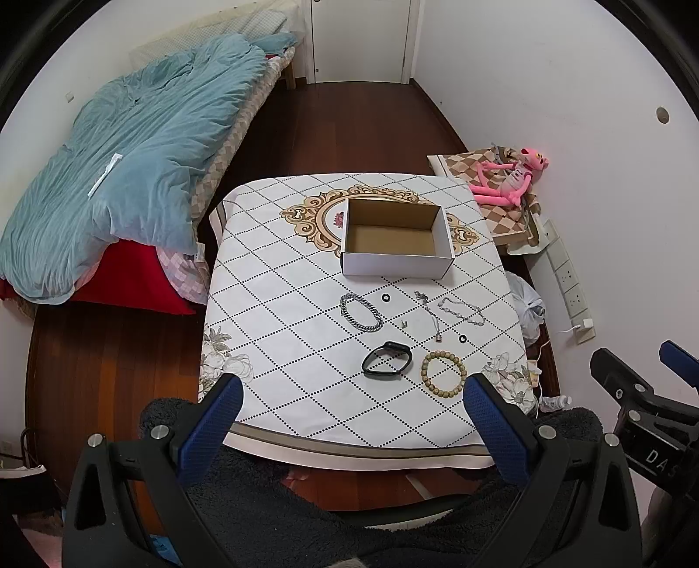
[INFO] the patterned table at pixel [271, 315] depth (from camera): 43.7 centimeters.
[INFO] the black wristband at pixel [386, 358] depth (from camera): 41.0 centimeters.
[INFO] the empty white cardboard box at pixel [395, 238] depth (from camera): 50.7 centimeters.
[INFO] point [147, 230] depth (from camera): 42.4 centimeters.
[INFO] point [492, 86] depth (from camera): 84.1 centimeters.
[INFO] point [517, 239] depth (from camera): 81.1 centimeters.
